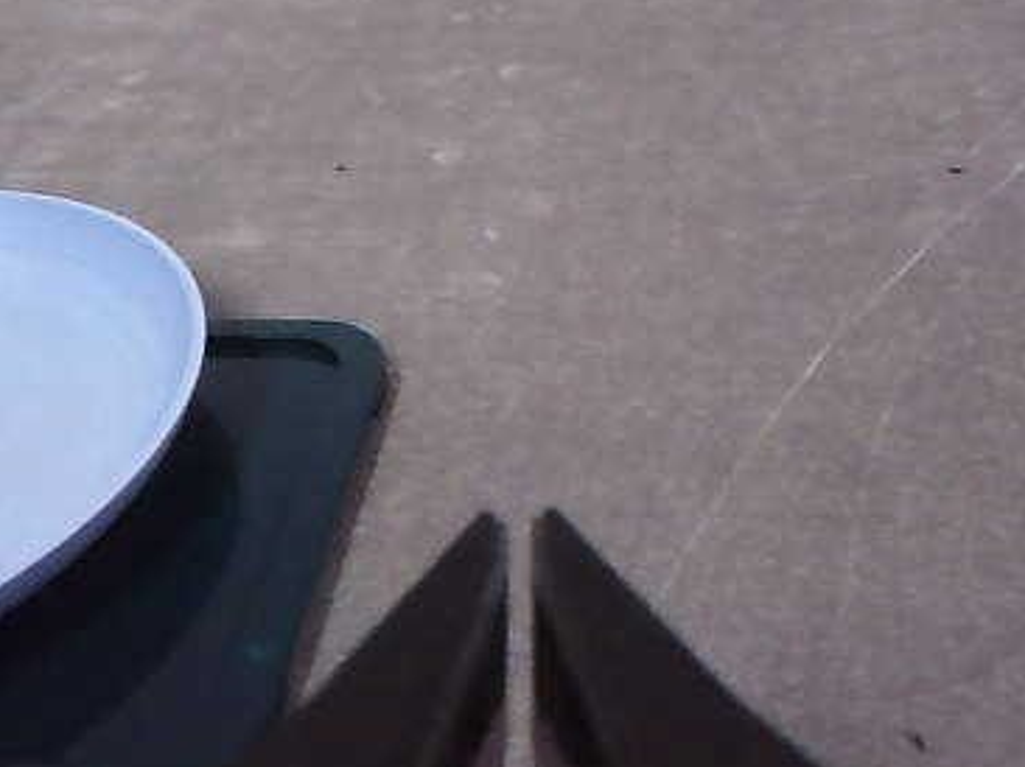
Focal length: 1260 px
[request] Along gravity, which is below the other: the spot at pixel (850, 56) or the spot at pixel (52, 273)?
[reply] The spot at pixel (850, 56).
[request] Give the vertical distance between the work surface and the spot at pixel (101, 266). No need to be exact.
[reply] Approx. 25 mm.
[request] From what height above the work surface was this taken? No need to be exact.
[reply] Approx. 217 mm.
